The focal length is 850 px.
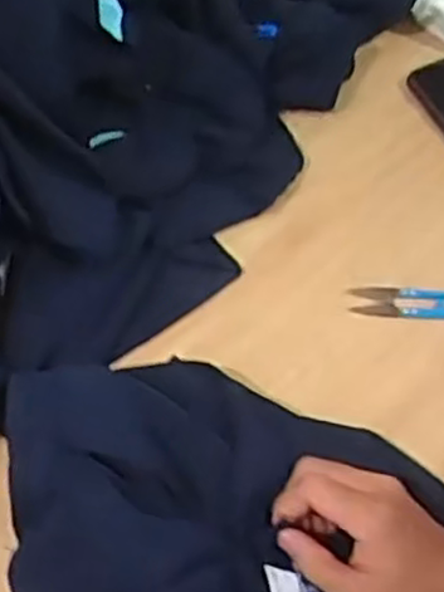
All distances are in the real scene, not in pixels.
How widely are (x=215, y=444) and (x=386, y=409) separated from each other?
0.508 ft

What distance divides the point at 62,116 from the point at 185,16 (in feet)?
0.55

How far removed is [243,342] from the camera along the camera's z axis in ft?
2.34

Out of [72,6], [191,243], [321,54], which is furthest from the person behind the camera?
[321,54]

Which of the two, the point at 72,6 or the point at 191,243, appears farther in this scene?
the point at 191,243

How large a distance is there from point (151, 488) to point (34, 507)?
0.08m

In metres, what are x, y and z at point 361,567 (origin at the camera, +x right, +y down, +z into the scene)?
(0.092, 0.181, 0.564)

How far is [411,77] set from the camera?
0.87 m

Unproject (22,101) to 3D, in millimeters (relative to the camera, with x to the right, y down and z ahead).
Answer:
(-145, -140, 621)

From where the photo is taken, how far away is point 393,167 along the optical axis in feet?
2.71

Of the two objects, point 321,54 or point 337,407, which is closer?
point 337,407

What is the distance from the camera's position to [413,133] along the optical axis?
851 millimetres

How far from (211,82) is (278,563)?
43.4 cm

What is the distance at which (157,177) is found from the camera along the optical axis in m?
0.75

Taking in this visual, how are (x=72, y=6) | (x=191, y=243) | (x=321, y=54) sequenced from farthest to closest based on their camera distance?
(x=321, y=54), (x=191, y=243), (x=72, y=6)

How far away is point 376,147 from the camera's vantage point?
2.757ft

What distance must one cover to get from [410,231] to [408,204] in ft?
0.10

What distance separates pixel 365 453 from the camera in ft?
2.13

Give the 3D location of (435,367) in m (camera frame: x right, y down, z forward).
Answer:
(0.172, 0.060, 0.713)

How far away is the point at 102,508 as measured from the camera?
0.56 meters

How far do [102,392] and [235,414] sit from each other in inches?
3.98

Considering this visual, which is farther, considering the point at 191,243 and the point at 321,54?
the point at 321,54

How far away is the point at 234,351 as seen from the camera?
0.71m
